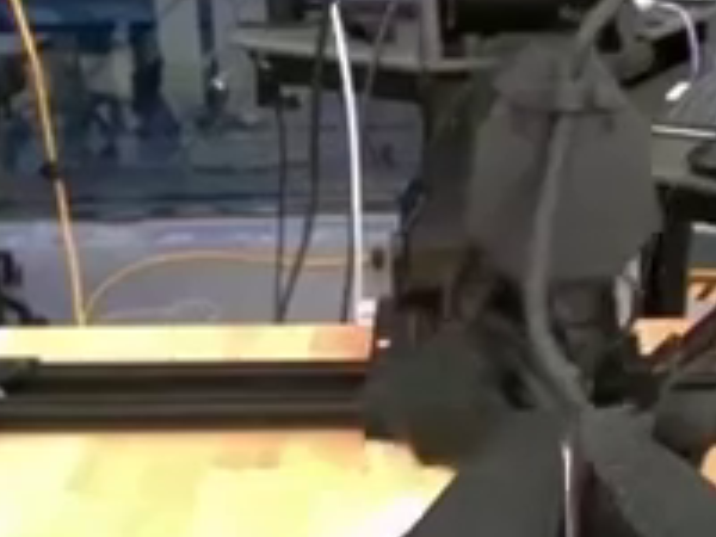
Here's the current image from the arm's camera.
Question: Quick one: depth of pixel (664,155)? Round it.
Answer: ~116 centimetres

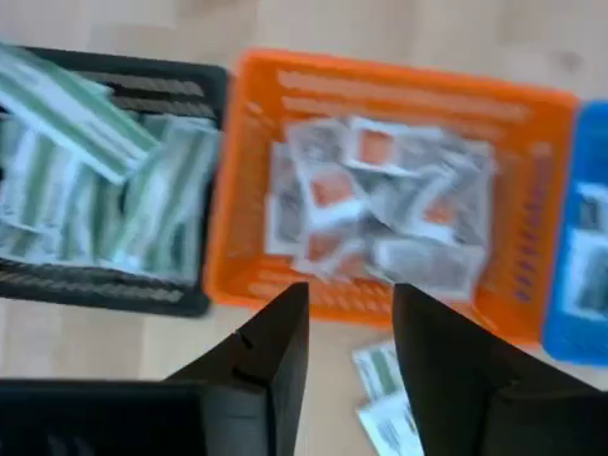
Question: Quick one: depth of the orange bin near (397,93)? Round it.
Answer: ~19 centimetres

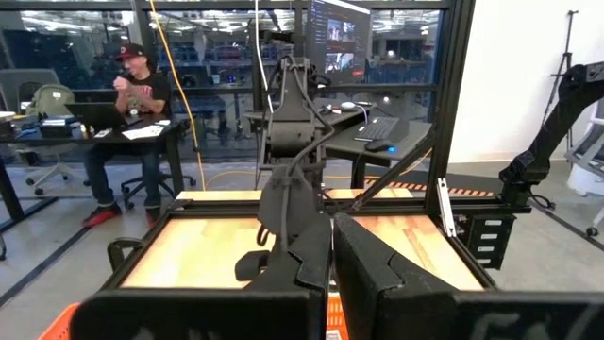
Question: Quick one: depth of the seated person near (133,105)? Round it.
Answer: ~212 centimetres

